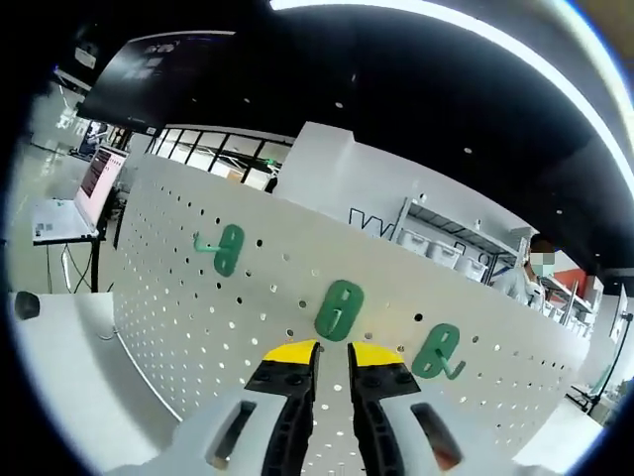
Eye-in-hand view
In this image, the depth of the plate located at (198, 327) is roughly 167 mm.
Looking at point (483, 358) and point (356, 152), the camera sits closer to point (483, 358).
The distance from the camera to point (324, 341) is 139 mm.
Comparing point (169, 257) and point (228, 323), the smaller distance from the camera belongs to point (228, 323).
